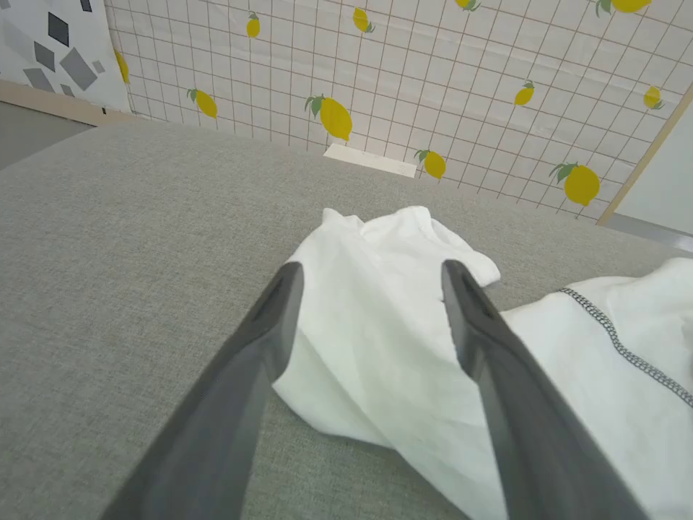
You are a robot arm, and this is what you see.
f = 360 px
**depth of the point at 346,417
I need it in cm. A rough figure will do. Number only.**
15

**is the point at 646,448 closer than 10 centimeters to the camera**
no

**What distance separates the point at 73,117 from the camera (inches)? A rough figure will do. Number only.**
40

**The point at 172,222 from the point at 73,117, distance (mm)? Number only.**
1108

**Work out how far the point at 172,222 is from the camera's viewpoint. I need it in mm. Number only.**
245

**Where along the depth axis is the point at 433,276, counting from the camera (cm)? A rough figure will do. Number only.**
21

